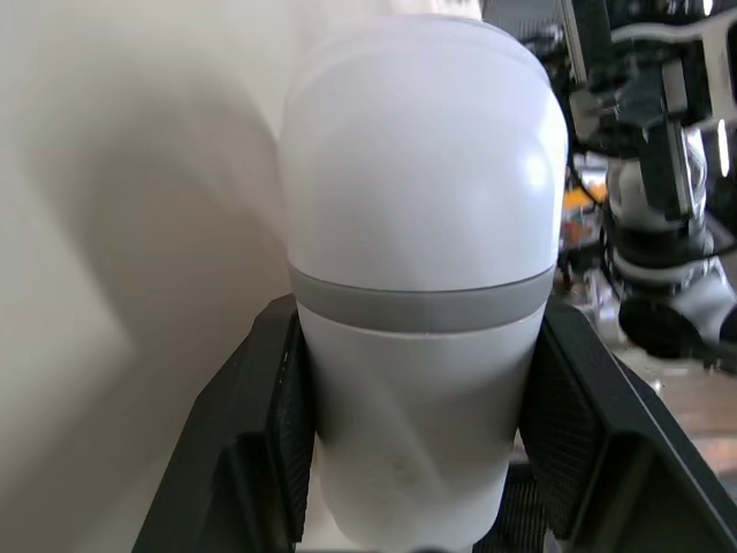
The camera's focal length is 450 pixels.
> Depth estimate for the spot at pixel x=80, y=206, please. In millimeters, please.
72 mm or so.
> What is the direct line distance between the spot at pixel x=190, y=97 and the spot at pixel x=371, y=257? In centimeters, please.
That's roughly 6.5 cm.
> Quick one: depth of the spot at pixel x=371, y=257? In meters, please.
0.061 m.
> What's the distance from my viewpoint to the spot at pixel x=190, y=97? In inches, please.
I'd say 3.8 in.
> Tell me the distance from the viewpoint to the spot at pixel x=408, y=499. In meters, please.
Its depth is about 0.079 m.
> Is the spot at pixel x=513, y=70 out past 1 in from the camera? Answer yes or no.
Yes
